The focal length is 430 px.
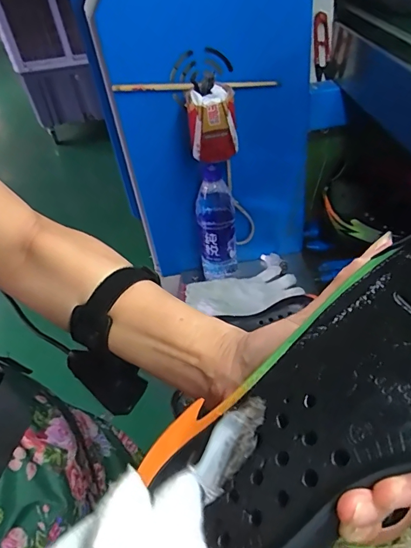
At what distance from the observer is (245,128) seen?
707 millimetres

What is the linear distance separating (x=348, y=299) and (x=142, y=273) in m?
0.168

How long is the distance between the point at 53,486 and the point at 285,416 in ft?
0.617

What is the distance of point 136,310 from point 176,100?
1.343 ft

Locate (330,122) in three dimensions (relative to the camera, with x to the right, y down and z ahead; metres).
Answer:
(0.192, -0.233, 0.654)

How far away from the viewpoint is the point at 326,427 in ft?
0.663

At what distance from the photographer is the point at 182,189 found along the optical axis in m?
0.706

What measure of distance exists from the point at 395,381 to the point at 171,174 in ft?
1.860

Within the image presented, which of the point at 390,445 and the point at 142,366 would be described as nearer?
the point at 390,445

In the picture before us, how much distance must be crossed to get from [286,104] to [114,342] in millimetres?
502

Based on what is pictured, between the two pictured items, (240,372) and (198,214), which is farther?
(198,214)

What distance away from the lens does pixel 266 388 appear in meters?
0.228

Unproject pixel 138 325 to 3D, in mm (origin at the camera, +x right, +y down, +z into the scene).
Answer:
(-47, 36, 299)

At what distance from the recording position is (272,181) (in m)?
0.746

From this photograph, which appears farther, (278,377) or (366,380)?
(278,377)

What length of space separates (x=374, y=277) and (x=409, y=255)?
0.019m

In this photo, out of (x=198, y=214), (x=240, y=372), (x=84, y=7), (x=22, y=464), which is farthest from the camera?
(x=198, y=214)

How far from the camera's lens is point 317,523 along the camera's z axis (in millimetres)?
177

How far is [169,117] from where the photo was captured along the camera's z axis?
2.078 ft

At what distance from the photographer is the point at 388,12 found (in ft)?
1.937

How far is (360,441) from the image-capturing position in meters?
0.189

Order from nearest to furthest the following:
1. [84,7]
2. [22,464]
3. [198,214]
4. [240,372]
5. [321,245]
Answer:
[240,372], [22,464], [84,7], [198,214], [321,245]

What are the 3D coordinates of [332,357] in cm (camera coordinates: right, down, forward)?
(6.4, 4.3, 21.6)
